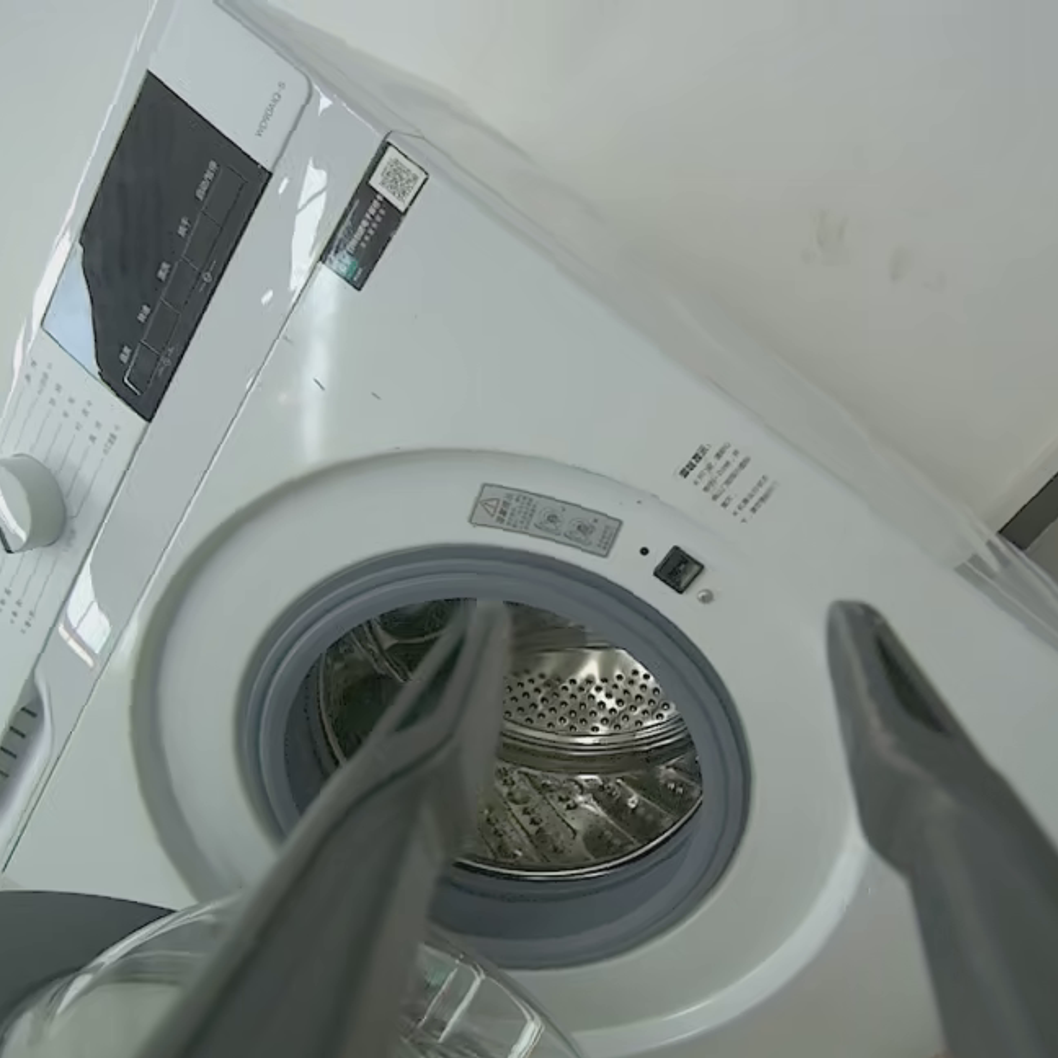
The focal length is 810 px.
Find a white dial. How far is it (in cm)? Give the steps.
Location: (25, 495)
Endpoints: (12, 455), (35, 547)
Size in the image = √((35 - 12)² + (547 - 455)²) = 95 px
Real size ≈ 5.5 cm
Depth = focal length · real size / size in the image = 810 · 5.5 / 95 = 46.9 cm
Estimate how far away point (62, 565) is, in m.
0.500
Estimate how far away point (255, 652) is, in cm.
52.2
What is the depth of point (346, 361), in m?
0.422
